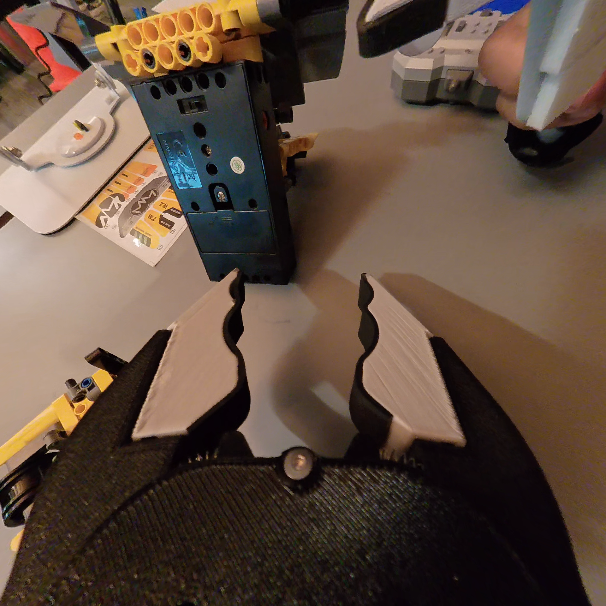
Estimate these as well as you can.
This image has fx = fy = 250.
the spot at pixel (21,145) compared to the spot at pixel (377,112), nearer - the spot at pixel (377,112)
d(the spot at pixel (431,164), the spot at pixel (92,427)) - 23.7 centimeters
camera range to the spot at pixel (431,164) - 19.0 centimeters
